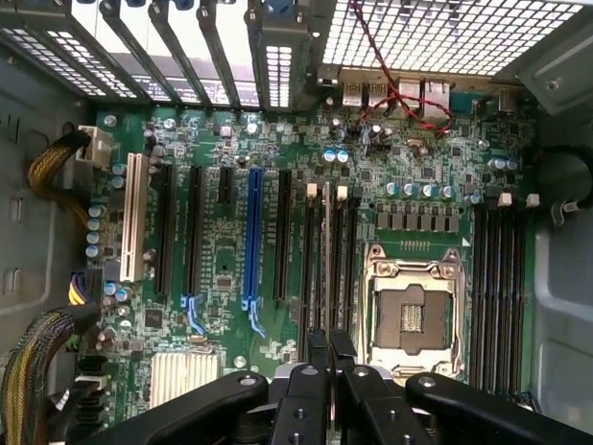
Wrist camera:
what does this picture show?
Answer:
it shows a green motherboard with slots, a processor socket and cables, with black gripper fingers reaching in from the bottom.
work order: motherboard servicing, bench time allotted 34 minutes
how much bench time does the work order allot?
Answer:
it allots 34 minutes.
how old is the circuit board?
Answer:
i can't tell how old it is from a photo.
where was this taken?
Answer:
it's inside an open metal computer case.
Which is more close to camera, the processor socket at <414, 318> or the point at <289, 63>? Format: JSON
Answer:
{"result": "point at <289, 63>"}
